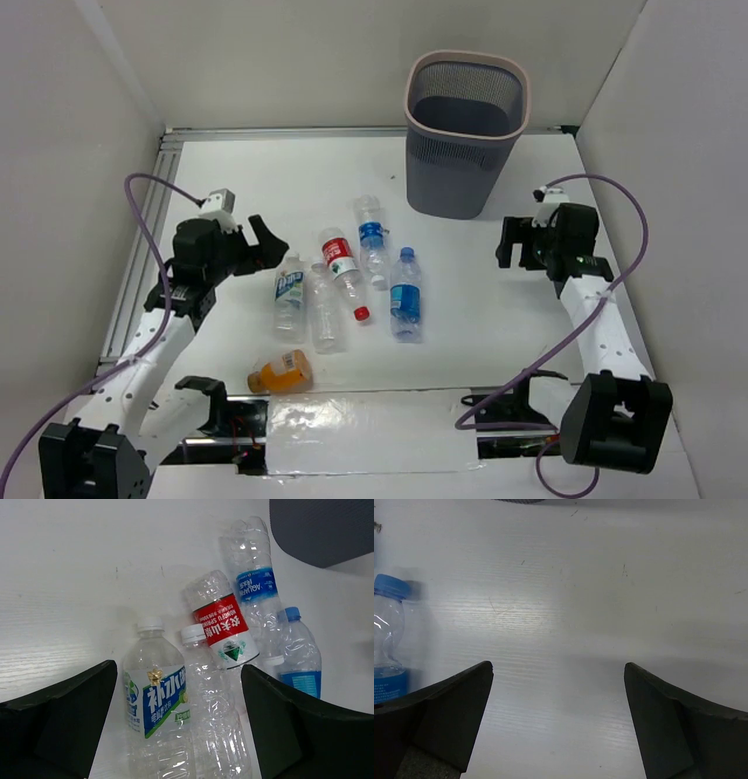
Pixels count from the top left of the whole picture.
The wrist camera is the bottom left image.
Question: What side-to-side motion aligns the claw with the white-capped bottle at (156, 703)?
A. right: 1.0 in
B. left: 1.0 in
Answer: B

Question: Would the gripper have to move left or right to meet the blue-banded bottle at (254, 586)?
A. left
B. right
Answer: B

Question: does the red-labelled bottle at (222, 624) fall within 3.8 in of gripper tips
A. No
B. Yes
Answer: A

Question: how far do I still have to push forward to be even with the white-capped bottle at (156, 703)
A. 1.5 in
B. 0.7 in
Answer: B

